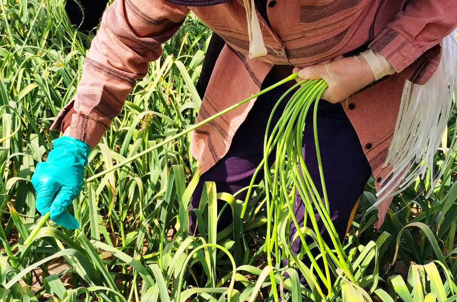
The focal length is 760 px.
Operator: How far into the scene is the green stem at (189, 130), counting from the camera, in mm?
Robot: approximately 1380 mm
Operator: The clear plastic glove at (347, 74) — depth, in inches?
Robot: approximately 57.4 in
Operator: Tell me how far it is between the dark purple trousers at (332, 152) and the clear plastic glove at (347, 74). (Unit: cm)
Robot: approximately 20.9 cm
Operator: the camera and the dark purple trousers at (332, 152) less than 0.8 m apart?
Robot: no
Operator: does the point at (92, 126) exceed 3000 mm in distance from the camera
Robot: no
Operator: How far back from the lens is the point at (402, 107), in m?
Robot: approximately 1.598 m
